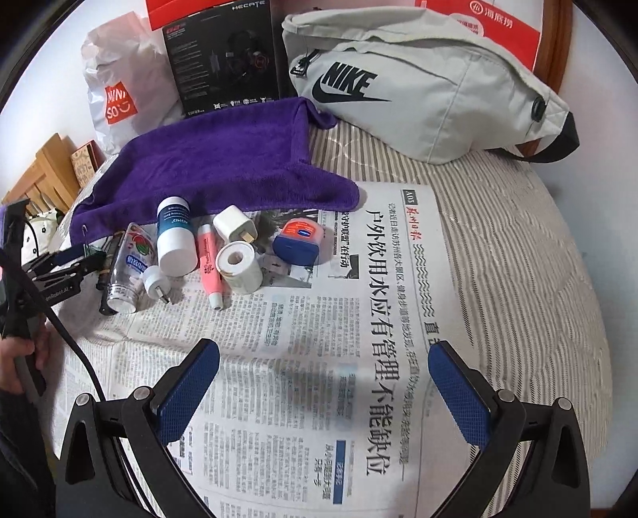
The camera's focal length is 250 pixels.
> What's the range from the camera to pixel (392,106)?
0.235 meters
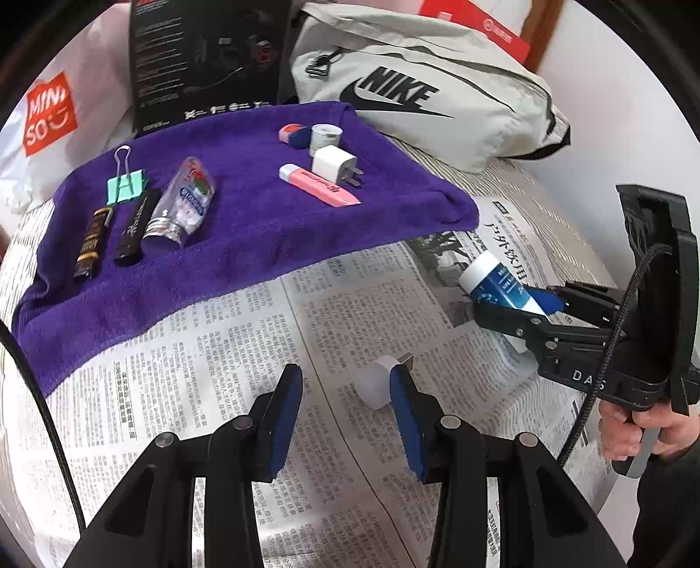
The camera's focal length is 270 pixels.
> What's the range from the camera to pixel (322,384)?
0.140 meters
